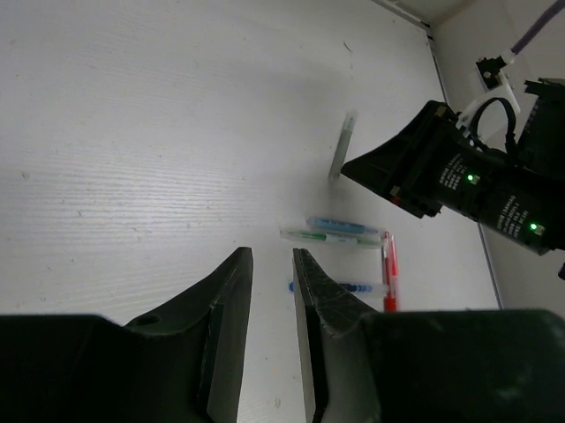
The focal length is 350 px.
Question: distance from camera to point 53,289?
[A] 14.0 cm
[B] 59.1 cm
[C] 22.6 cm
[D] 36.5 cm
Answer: C

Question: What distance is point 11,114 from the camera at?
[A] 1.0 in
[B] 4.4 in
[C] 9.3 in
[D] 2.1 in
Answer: C

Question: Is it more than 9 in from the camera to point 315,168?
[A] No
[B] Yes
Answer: B

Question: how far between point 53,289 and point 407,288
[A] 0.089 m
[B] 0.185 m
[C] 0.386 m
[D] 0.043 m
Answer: C

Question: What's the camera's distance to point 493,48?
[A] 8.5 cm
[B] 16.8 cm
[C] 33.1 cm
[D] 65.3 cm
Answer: D

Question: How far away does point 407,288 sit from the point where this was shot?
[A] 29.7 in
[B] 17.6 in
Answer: B

